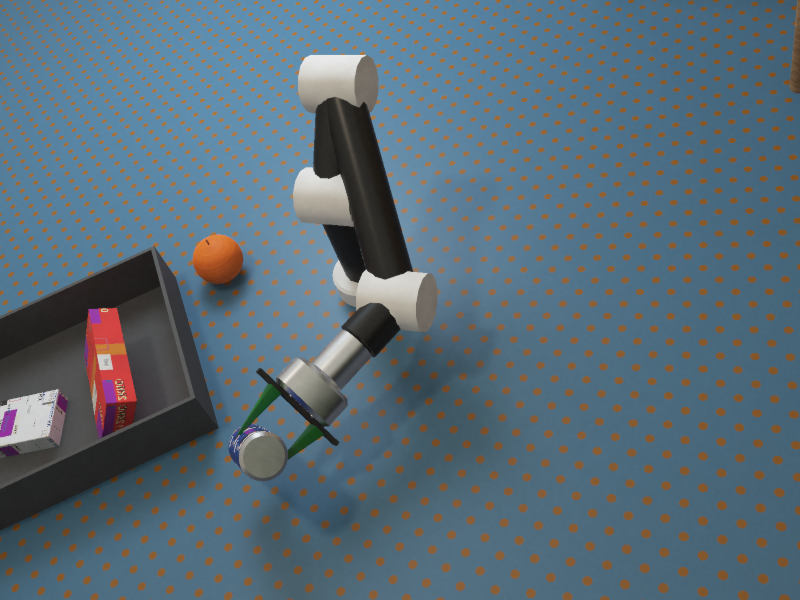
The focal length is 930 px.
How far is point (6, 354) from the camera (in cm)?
139.4
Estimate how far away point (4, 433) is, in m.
1.26
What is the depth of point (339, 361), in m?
1.07
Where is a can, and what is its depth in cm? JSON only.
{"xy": [258, 453], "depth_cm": 99.6}
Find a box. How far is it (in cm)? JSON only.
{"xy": [108, 372], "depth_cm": 120.1}
